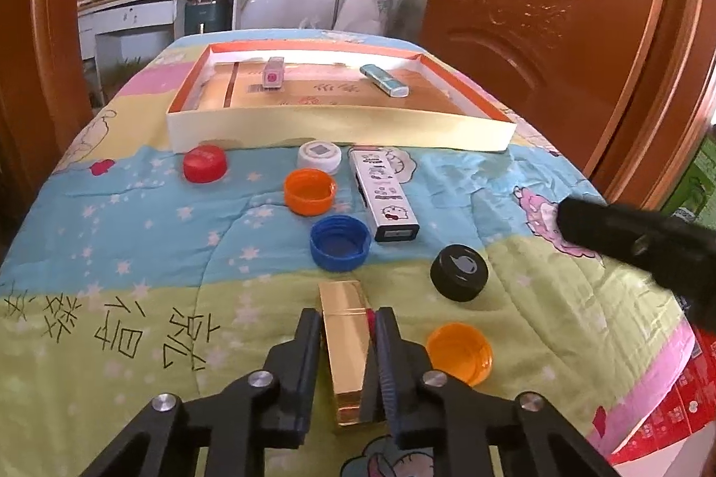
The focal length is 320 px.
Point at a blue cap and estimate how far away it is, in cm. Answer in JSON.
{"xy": [339, 240], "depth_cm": 16.5}
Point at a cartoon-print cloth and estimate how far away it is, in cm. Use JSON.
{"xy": [139, 283], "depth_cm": 12.9}
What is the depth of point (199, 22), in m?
1.306
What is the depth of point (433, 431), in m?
0.065
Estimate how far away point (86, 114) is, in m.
0.232
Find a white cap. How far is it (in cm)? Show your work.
Pixel: (321, 156)
Opposite edges: (298, 151), (340, 160)
Apparent span = sqrt((340 - 298)^2 + (160 - 151)^2) = 43 px
True span ≈ 2.9 cm
Distance from the camera = focal length * true span / apparent span = 320 * 2.9 / 43 = 21.6 cm
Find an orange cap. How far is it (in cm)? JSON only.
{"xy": [457, 349], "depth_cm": 12.9}
